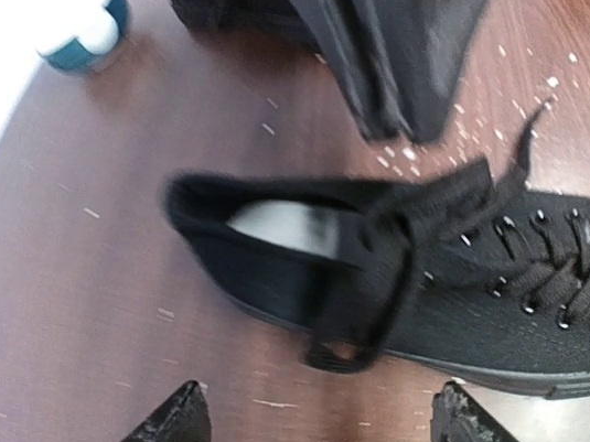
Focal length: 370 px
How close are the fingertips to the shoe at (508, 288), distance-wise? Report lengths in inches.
3.1 inches
